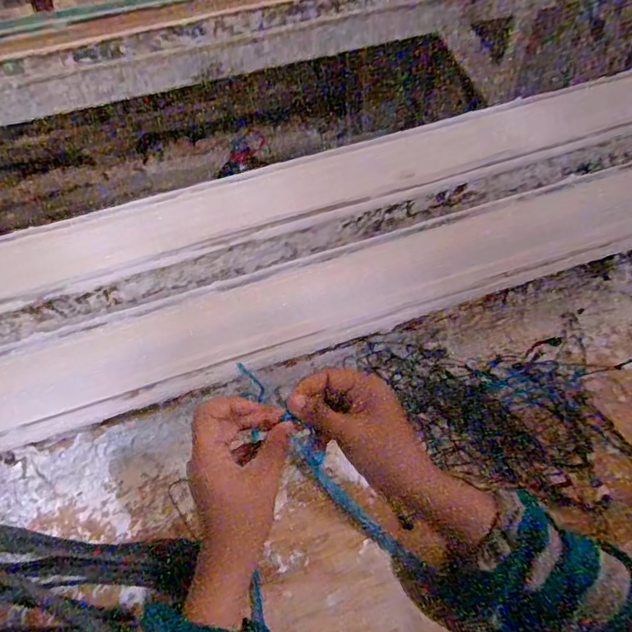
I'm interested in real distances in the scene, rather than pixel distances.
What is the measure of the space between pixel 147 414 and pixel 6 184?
3.875 feet

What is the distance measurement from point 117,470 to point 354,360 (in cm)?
27.0

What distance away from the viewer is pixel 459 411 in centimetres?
48.9

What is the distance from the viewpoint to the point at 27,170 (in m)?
1.350

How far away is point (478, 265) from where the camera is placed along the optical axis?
643 mm

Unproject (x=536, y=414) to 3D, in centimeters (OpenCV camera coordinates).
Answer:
(21.2, 9.8, 49.3)

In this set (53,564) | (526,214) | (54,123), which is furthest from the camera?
(54,123)

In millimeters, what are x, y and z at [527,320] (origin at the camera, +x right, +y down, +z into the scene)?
(239, 8, 587)

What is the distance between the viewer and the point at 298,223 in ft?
2.127

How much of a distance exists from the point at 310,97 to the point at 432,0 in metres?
0.419

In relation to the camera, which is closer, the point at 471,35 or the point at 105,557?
the point at 105,557

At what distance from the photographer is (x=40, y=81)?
4.103 ft

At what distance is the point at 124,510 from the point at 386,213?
0.486 m

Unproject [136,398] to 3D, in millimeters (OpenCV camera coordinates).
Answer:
(-177, 82, 463)

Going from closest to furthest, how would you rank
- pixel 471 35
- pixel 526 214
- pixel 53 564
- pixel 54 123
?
pixel 53 564 < pixel 526 214 < pixel 54 123 < pixel 471 35

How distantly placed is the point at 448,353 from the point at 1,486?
475mm

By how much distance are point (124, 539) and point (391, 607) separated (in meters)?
0.236

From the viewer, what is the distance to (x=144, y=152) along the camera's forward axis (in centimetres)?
147.5

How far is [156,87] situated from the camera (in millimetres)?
1337

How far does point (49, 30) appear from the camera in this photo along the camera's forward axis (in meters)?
1.254

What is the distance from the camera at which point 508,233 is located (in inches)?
25.43

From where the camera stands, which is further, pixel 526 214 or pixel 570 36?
pixel 570 36

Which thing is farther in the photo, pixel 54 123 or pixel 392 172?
pixel 54 123
